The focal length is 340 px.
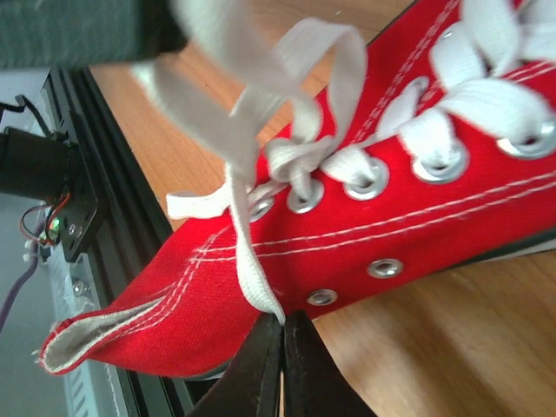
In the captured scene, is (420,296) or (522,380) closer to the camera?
(522,380)

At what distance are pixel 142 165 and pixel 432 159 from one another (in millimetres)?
237

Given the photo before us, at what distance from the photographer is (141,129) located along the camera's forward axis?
27.7 cm

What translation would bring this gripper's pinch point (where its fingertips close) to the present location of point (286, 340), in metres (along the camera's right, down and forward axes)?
(0.001, -0.004, -0.018)

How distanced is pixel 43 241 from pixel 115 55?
379 millimetres

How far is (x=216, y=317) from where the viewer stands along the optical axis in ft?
0.308

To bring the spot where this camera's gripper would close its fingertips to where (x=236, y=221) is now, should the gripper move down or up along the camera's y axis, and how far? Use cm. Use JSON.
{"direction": "up", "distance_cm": 3.1}

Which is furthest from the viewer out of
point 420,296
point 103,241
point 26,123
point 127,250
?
point 26,123

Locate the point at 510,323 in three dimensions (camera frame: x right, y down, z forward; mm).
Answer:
(67, 34, 98)

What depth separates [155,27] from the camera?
4.9cm

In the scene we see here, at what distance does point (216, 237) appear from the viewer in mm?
95

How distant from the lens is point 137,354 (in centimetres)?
11.1

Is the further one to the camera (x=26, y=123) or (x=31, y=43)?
(x=26, y=123)

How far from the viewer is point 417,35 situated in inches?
4.02

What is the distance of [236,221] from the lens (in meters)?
0.082

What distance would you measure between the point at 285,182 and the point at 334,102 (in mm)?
23

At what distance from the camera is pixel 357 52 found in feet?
0.264

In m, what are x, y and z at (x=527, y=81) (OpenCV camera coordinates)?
(0.048, -0.024, 0.065)

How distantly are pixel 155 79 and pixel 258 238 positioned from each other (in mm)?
45

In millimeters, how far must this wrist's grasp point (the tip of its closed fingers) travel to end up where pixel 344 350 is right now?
45

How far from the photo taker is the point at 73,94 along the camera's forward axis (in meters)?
0.430

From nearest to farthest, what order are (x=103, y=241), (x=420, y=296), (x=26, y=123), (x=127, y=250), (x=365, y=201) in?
1. (x=365, y=201)
2. (x=420, y=296)
3. (x=127, y=250)
4. (x=103, y=241)
5. (x=26, y=123)

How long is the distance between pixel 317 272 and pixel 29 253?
40.6 centimetres

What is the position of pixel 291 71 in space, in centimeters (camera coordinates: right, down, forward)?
(0.3, -2.9, 7.2)

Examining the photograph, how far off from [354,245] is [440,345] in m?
0.058

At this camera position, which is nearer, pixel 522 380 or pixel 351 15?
pixel 522 380

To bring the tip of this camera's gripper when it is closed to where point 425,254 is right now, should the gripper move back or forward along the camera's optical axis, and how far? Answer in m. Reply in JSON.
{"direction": "back", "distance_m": 0.017}
